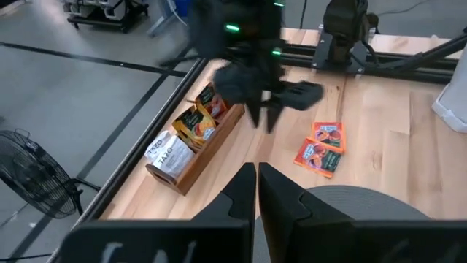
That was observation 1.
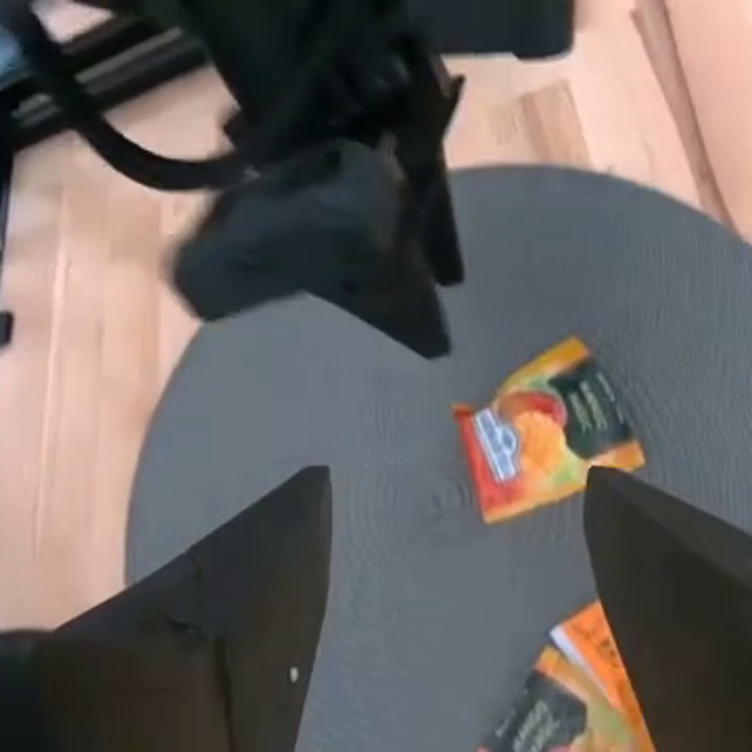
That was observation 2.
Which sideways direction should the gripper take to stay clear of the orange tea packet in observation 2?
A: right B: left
B: left
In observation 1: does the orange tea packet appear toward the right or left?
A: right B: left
A: right
